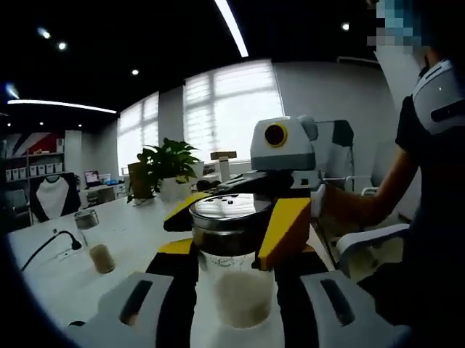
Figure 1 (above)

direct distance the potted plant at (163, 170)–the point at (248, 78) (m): 2.19
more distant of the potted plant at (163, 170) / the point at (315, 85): point at (315, 85)
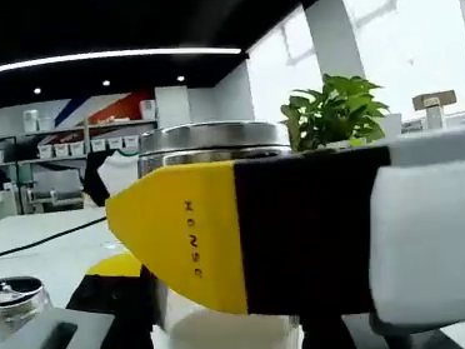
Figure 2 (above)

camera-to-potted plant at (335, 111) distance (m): 0.79
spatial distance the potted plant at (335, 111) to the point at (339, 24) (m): 2.26
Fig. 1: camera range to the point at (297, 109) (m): 2.02
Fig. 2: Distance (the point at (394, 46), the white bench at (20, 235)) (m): 2.82
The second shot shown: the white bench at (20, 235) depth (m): 0.50
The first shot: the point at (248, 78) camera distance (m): 2.22
